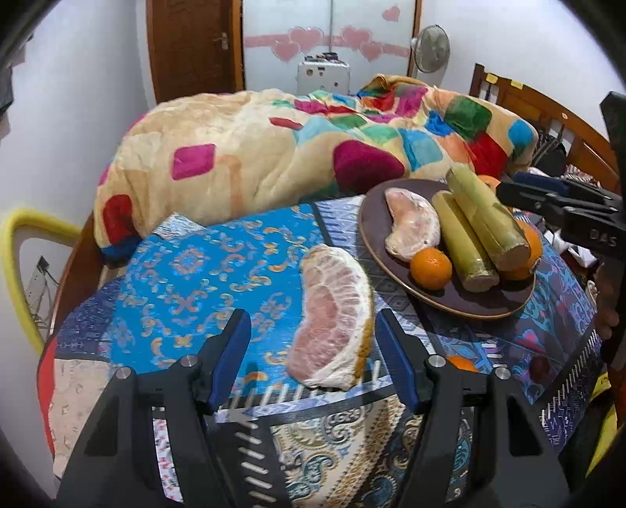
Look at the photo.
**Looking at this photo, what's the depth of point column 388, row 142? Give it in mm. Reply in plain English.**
The distance between the lens and point column 388, row 142 is 470 mm.

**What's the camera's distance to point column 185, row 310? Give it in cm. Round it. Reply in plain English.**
Relative to the camera, point column 185, row 310 sits at a depth of 16 cm.

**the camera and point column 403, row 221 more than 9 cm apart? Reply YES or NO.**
YES.

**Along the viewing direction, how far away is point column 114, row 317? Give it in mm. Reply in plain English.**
From the lens, point column 114, row 317 is about 159 mm away.

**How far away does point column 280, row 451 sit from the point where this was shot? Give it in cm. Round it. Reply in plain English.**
The camera sees point column 280, row 451 at a depth of 10 cm.

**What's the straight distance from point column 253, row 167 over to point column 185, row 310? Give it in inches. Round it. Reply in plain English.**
Point column 253, row 167 and point column 185, row 310 sit about 12 in from each other.

